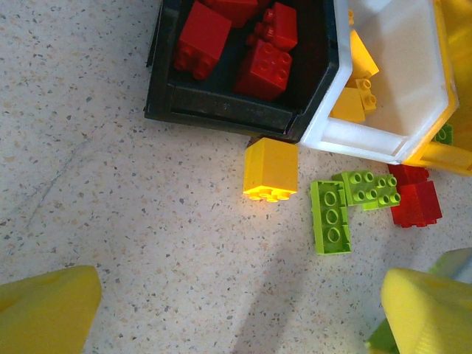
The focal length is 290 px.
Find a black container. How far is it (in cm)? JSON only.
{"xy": [179, 99], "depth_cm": 18.4}
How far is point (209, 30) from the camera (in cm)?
21.2
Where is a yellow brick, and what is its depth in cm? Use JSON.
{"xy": [364, 68], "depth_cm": 27.9}
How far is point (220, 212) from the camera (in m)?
0.224
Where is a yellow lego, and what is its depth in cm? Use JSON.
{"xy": [271, 164], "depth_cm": 21.4}
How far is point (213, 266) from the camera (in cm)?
21.3
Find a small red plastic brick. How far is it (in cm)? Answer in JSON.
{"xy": [205, 31], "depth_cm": 21.0}
